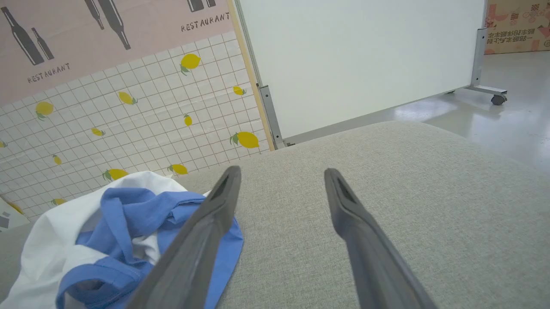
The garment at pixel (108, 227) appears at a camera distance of 20.1 centimeters.
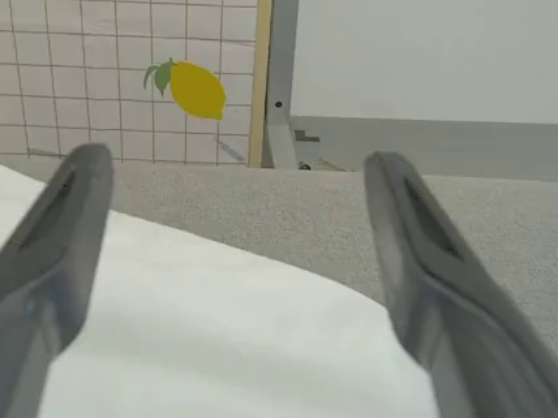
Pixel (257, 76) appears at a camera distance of 90.5 centimeters.
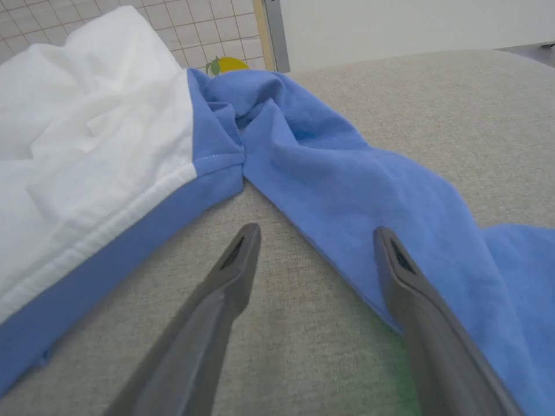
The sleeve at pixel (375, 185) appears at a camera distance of 12.8 centimeters.
